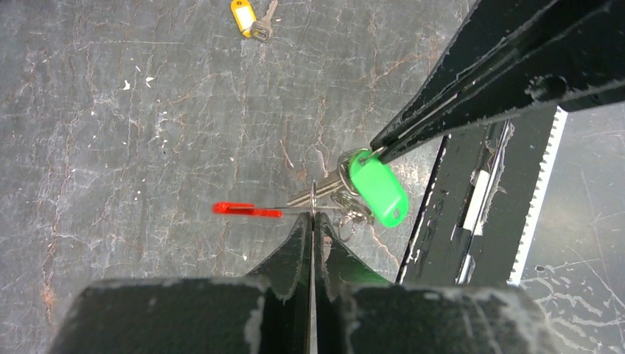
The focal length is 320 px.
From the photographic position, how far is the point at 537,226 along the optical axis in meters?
0.355

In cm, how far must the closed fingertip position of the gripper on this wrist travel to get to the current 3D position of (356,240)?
20.6

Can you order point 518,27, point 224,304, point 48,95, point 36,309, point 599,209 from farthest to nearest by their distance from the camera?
point 599,209 → point 48,95 → point 36,309 → point 518,27 → point 224,304

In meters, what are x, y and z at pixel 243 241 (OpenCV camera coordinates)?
(-0.078, 0.067, 0.337)

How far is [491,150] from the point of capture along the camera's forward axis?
1.189ft

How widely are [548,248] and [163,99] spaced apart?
1.502 feet

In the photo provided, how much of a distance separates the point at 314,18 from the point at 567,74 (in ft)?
1.083

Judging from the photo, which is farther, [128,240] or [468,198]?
[468,198]

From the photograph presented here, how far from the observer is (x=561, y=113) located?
371 millimetres

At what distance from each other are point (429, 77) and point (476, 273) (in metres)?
0.298

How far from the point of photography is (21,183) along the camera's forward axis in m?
0.329

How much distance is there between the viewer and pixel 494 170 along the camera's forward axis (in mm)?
359

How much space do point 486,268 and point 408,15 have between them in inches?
11.91

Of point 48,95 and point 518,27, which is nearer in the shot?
point 518,27

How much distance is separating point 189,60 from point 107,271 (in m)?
0.240

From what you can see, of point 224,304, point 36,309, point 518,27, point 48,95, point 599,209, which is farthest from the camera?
point 599,209

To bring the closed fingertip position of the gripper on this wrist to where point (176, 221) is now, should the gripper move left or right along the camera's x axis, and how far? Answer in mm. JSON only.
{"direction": "left", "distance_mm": 147}

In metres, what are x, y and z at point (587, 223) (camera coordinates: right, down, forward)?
(0.307, 0.051, 0.359)

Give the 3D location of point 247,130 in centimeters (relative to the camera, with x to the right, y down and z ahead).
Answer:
(-7.7, -5.2, 34.9)

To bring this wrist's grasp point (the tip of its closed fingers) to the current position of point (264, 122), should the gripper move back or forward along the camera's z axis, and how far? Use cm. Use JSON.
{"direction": "forward", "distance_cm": 20.2}

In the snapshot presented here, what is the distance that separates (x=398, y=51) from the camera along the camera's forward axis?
36.9 cm

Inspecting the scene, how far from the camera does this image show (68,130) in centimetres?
33.7

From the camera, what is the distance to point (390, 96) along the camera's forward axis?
36.3cm

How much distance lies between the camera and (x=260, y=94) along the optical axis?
0.354m

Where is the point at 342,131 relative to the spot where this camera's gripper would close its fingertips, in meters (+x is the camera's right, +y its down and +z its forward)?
(0.030, -0.070, 0.206)

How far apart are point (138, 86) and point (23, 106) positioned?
0.394 feet

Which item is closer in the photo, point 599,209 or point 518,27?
point 518,27
